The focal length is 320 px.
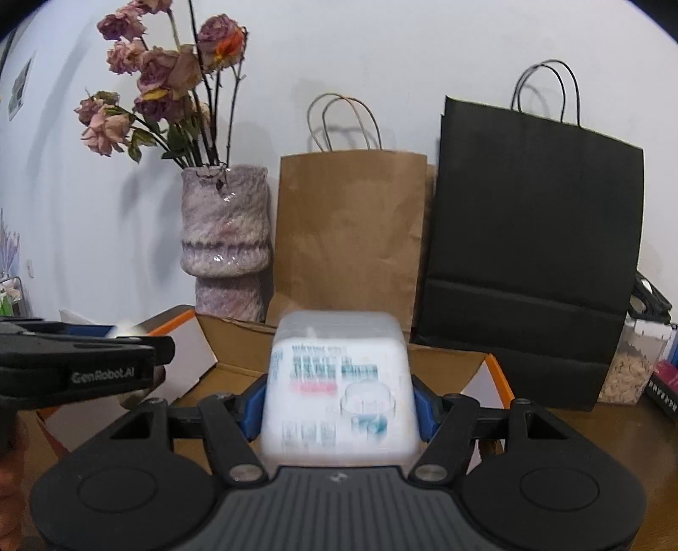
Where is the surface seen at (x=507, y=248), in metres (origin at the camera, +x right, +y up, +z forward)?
(0.171, 0.059, 0.287)

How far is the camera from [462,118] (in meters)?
0.27

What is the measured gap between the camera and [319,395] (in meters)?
0.11

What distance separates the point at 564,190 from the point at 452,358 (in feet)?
0.70

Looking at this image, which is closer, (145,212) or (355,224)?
(355,224)

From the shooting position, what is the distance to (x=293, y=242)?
41.9cm

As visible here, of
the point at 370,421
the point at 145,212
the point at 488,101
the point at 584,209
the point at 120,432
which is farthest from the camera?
the point at 145,212

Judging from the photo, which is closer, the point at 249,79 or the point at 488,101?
the point at 488,101

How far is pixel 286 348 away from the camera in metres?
0.12

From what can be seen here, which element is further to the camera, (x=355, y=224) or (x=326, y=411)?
(x=355, y=224)

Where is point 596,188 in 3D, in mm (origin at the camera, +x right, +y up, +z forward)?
(270, 124, 232)

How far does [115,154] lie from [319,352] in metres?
0.77

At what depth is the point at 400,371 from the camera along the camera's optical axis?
115 mm

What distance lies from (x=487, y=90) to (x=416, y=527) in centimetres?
47.2

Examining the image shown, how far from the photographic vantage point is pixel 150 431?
68 millimetres

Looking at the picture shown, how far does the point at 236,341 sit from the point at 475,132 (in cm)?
34.4

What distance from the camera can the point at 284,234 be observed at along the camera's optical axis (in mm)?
427

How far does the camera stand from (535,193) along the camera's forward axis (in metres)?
0.26

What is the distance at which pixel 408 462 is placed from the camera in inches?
3.65

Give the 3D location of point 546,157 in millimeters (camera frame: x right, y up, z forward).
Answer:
(213, 154, 247)

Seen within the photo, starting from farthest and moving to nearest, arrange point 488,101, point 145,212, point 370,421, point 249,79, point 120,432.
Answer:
point 145,212, point 249,79, point 488,101, point 370,421, point 120,432

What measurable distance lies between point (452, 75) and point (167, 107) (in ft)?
1.21

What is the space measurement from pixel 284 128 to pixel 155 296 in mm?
455
